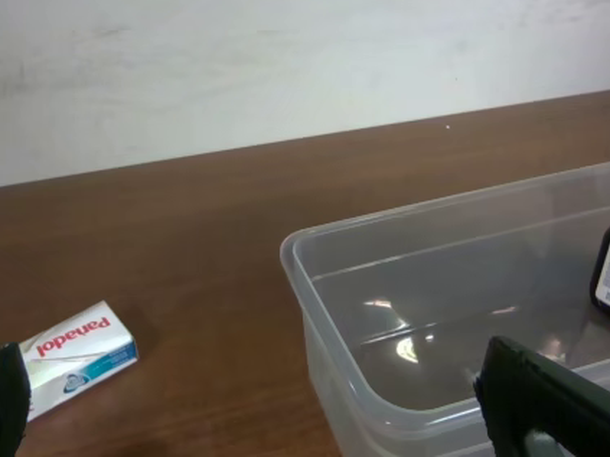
Q1. Would shoving the container near column 431, row 276 rightward bring it closer to the middle of the picture?
A1. No.

Q2. Is the horizontal gap from the container near column 431, row 276 to the right edge bigger than half the image width?
A2. No.

